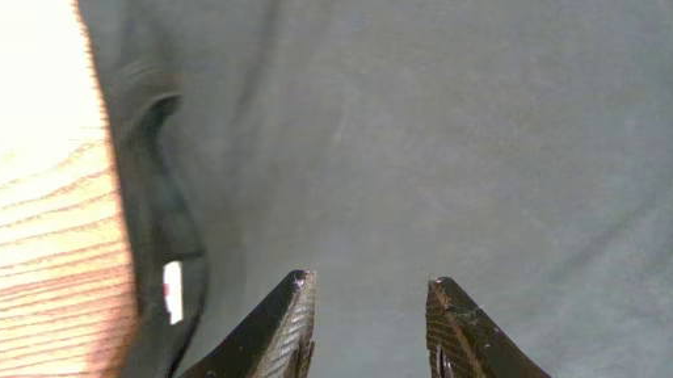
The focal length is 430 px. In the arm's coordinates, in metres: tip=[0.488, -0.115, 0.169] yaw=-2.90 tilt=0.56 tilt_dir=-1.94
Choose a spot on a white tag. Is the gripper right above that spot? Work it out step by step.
White tag: pixel (172, 273)
Going straight down, the gripper lands at: (275, 197)
Gap right in the image ~ -0.058 m
Gap up in the image ~ -0.041 m
Image right, in the arm's axes = (cos(yaw), sin(yaw)) = (cos(-2.90), sin(-2.90)) = (-0.971, -0.239)
Image up, in the arm's axes = (-sin(yaw), cos(yaw)) = (0.239, -0.971)
Move = gap right * image right + gap up * image up = -0.058 * (-0.971, -0.239) + (-0.041) * (0.239, -0.971) = (0.047, 0.054) m
Goal = tip + move = (0.488, -0.115) + (0.047, 0.054) = (0.535, -0.061) m
Distance to move = sqrt(0.047**2 + 0.054**2) = 0.072 m
Lined up (within 0.02 m)? 0.072 >= 0.02, so no
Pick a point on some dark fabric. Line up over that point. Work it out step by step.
Dark fabric: pixel (412, 82)
Going straight down, the gripper lands at: (275, 197)
Gap right in the image ~ 0.089 m
Gap up in the image ~ 0.074 m
Image right, in the arm's axes = (cos(yaw), sin(yaw)) = (cos(-2.90), sin(-2.90)) = (-0.971, -0.239)
Image up, in the arm's axes = (-sin(yaw), cos(yaw)) = (0.239, -0.971)
Move = gap right * image right + gap up * image up = 0.089 * (-0.971, -0.239) + 0.074 * (0.239, -0.971) = (-0.069, -0.093) m
Goal = tip + move = (0.488, -0.115) + (-0.069, -0.093) = (0.419, -0.208) m
Distance to move = sqrt((-0.069)**2 + (-0.093)**2) = 0.116 m
Lined up to begin with (within 0.02 m)? 0.116 >= 0.02, so no
